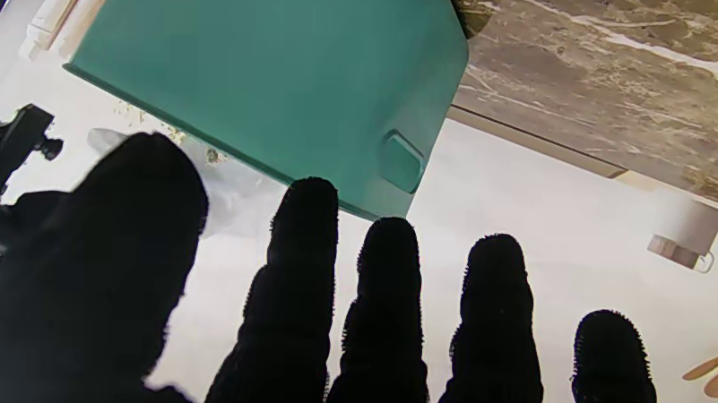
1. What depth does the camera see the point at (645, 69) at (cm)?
28.5
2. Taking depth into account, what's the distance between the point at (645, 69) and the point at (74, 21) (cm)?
98.2
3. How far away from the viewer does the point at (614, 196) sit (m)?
0.561
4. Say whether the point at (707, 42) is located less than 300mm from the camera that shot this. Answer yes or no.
yes
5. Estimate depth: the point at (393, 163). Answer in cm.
30.2
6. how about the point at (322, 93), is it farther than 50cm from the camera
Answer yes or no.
no
